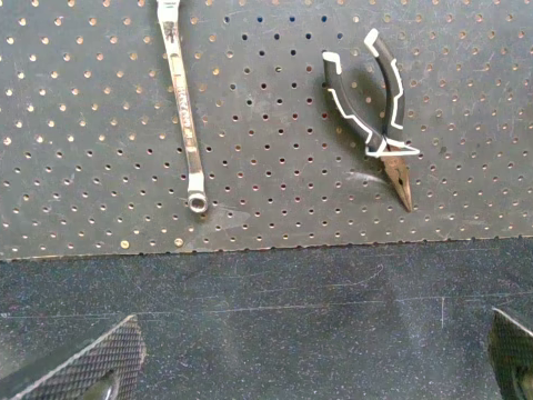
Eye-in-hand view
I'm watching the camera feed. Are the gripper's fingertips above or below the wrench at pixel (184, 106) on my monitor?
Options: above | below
below
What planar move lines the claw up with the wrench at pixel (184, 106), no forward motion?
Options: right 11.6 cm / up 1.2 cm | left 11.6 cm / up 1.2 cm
left 11.6 cm / up 1.2 cm
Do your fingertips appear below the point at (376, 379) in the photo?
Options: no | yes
no
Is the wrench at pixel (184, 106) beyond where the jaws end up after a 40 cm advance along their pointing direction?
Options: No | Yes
No
